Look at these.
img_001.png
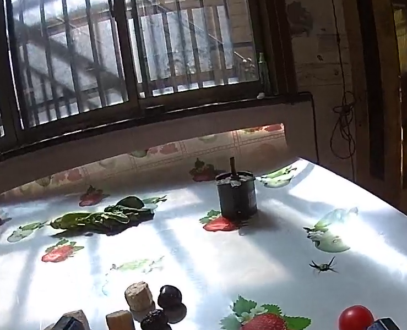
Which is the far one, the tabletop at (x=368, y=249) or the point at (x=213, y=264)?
point at (x=213, y=264)

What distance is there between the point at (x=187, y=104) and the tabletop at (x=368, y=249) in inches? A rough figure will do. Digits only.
49

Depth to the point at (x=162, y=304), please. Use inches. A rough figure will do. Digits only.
12

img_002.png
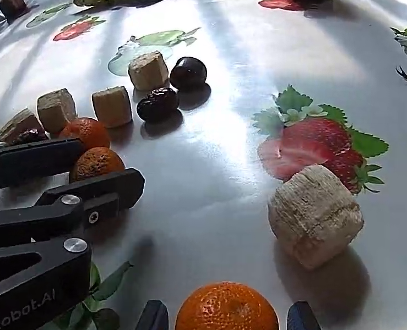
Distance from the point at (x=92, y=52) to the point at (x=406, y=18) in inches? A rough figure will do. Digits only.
13

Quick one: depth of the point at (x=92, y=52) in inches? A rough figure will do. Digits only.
13

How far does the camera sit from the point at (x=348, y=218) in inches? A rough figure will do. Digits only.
4

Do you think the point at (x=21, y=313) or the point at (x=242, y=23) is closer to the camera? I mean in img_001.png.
point at (x=21, y=313)

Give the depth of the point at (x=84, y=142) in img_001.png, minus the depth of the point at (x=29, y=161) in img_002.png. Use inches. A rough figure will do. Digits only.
49

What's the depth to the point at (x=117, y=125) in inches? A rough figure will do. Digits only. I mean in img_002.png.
9

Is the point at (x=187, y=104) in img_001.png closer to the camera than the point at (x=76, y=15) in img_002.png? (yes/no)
No.

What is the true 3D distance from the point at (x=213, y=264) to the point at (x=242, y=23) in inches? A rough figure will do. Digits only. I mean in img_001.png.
53

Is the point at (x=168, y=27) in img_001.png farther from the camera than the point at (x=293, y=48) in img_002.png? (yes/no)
Yes.

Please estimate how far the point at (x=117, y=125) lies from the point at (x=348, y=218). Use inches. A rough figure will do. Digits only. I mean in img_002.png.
6

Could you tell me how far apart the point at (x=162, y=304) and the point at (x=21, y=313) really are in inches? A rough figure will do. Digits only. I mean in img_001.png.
7

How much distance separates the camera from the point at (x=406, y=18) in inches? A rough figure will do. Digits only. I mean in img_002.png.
11

